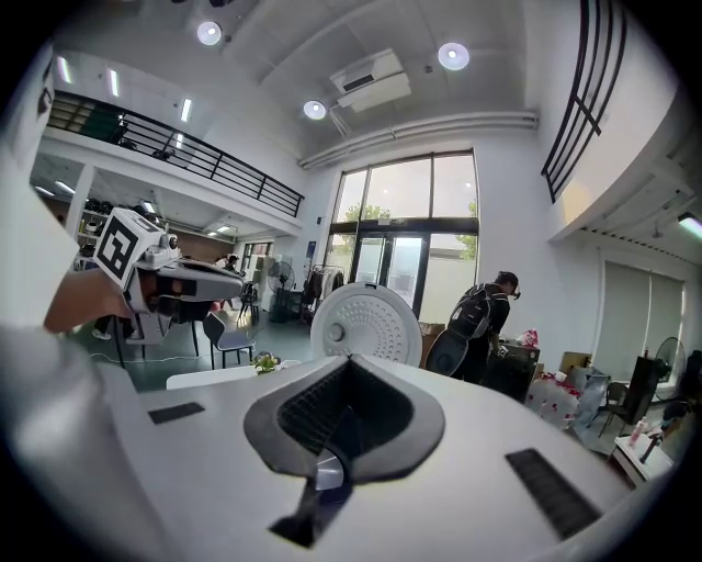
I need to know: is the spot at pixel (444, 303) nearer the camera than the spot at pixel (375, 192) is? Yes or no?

Yes

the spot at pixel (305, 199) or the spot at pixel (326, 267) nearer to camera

The spot at pixel (326, 267)

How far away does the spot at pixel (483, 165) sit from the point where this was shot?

7.5 ft

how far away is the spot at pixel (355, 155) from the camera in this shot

13.0 ft

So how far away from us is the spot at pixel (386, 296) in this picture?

1.2 ft

